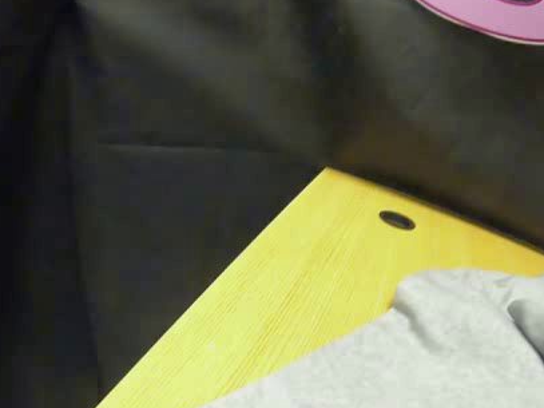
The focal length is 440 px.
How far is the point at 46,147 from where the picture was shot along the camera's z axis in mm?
506

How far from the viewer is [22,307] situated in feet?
1.68

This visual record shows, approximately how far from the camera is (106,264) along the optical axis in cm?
65.1

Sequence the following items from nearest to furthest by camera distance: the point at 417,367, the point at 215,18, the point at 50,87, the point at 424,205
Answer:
the point at 417,367 → the point at 50,87 → the point at 215,18 → the point at 424,205

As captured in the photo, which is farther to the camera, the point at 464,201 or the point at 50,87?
the point at 464,201

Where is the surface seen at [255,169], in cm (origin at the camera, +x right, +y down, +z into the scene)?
(-2.4, -6.3, 67.5)

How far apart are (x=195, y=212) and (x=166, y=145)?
131 mm

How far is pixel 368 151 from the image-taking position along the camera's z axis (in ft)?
2.19

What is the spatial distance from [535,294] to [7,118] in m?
0.62

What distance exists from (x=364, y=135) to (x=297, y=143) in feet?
0.35

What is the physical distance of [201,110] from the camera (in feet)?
2.02

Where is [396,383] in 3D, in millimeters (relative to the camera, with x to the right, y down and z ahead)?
(90, 137, 266)

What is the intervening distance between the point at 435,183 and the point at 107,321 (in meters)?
0.62

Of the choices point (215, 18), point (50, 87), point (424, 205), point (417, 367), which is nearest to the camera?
point (417, 367)

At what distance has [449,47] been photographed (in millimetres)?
543

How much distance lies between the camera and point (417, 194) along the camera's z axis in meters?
0.67

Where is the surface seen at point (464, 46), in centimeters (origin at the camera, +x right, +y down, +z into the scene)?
(26.8, -27.4, 53.4)

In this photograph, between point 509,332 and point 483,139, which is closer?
point 509,332

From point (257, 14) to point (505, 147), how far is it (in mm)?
416

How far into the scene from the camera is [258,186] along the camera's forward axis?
688 millimetres

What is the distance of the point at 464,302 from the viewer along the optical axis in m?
0.35

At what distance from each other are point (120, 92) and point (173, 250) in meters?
0.30

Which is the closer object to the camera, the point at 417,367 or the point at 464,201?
the point at 417,367
